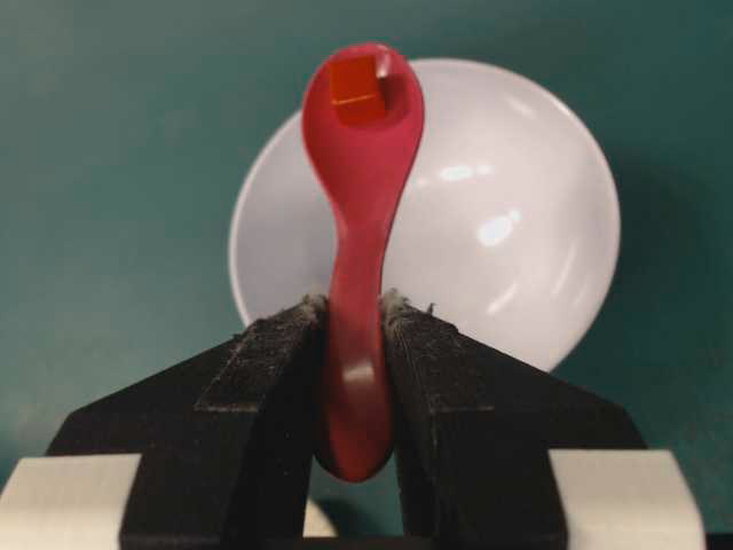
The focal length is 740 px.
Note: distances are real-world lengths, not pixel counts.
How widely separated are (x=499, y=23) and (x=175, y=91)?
0.188 metres

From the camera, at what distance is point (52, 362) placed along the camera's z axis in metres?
0.388

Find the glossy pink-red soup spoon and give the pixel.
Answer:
[361, 206]

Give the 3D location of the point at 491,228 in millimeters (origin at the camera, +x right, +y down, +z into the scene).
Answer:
(59, -26, 338)

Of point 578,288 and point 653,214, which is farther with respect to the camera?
point 653,214

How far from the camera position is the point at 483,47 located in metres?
0.390

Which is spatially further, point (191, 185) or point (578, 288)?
point (191, 185)

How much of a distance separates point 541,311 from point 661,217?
0.084m

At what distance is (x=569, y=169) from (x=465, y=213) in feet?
0.200

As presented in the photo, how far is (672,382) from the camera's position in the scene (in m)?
0.311

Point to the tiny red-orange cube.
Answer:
[356,89]

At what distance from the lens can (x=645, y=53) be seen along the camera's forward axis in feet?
1.201

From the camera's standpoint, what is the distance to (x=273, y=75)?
16.54 inches

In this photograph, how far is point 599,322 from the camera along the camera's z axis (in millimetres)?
327

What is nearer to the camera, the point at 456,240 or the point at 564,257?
the point at 564,257

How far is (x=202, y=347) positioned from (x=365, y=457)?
0.240 metres

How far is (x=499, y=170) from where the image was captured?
1.086ft

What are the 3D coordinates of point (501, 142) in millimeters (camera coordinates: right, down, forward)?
(60, -62, 323)

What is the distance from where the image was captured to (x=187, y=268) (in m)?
0.389
